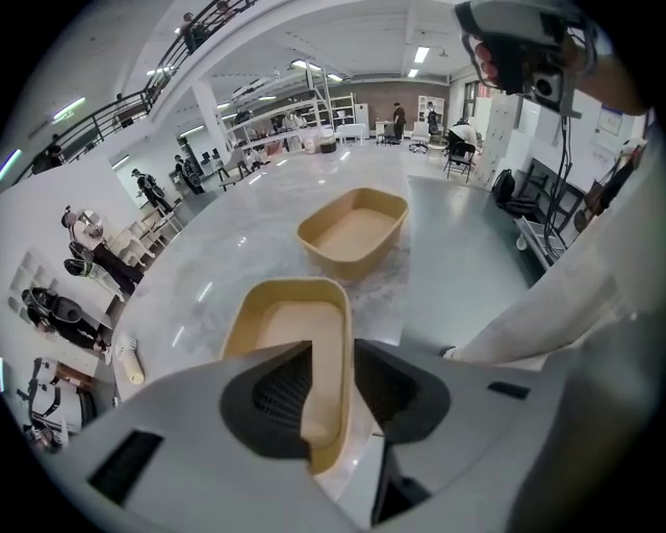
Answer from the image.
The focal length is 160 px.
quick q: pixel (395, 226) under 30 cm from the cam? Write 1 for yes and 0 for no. 1
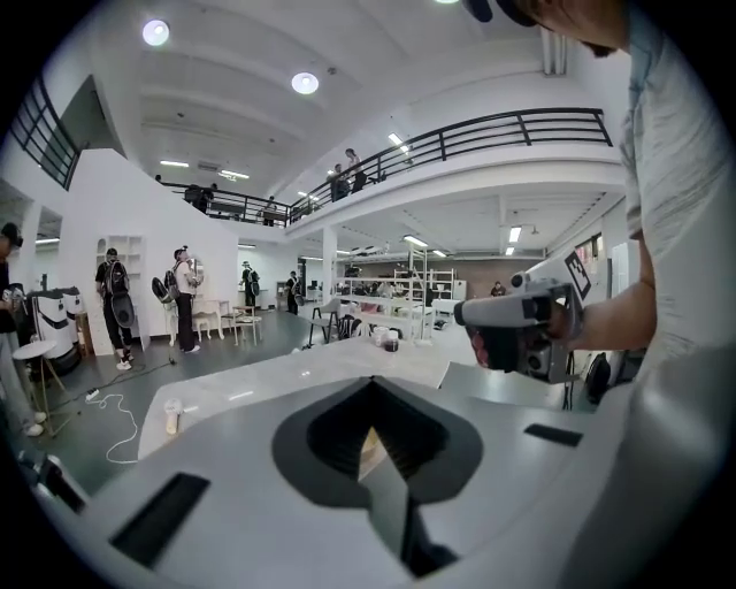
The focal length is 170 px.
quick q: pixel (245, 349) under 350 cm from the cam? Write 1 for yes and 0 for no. 1
